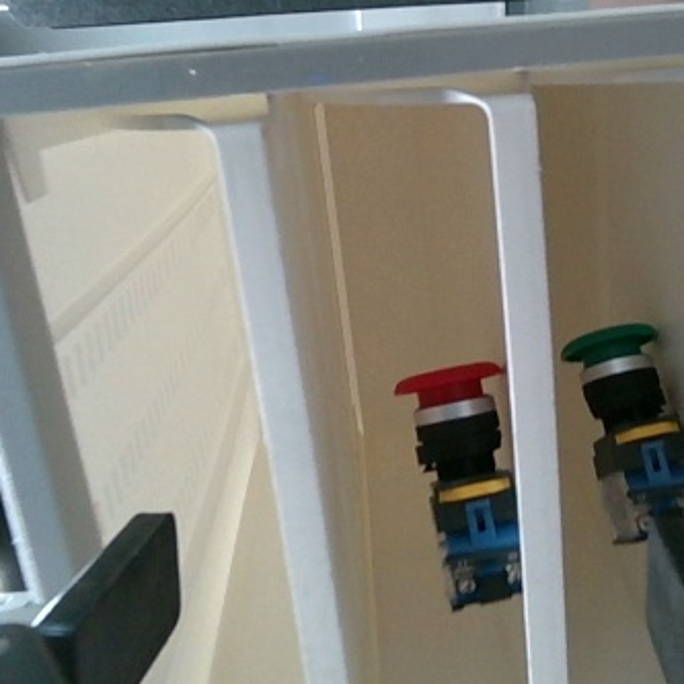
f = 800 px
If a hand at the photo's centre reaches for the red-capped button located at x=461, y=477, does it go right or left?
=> right
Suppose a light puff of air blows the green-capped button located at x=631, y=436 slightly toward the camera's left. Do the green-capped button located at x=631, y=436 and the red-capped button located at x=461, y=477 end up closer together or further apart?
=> closer together
